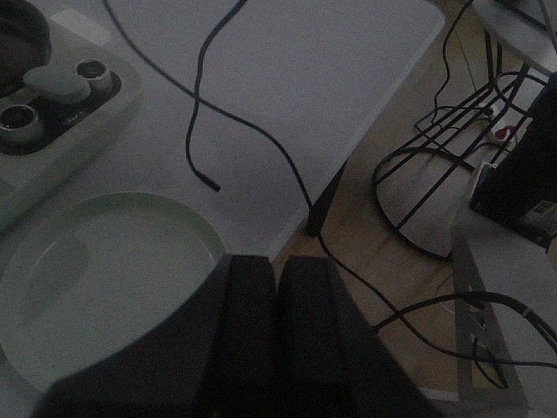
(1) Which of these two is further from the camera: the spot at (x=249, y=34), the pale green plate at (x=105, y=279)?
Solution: spot at (x=249, y=34)
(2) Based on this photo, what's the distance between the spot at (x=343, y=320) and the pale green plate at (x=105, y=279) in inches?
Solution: 13.3
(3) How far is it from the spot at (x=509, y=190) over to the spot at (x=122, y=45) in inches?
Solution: 19.7
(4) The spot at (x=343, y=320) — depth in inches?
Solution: 3.3
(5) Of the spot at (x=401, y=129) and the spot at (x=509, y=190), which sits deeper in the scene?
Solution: spot at (x=401, y=129)
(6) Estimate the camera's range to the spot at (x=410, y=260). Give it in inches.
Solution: 56.2
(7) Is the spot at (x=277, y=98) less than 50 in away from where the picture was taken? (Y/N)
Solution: Y
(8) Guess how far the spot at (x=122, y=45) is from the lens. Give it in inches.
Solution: 22.1
